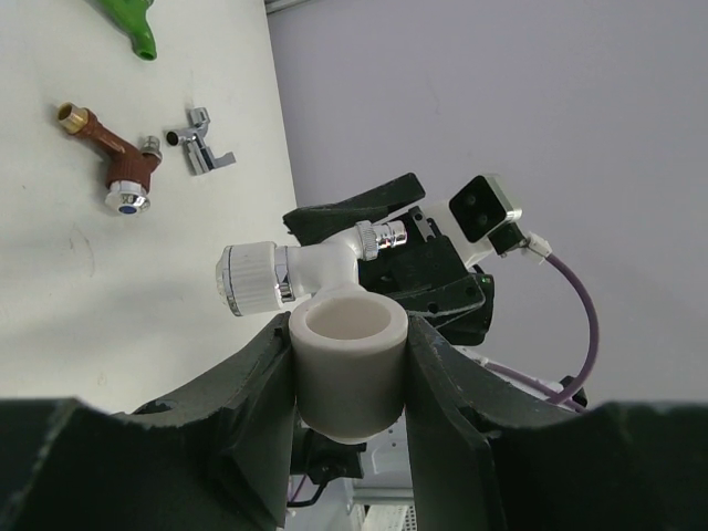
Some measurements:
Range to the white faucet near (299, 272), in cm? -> Around 24.1 cm.
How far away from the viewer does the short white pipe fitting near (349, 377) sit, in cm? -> Around 11.3 cm.
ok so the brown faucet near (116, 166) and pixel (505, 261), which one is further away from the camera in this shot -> Pixel (505, 261).
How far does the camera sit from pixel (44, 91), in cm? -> Around 36.0 cm.
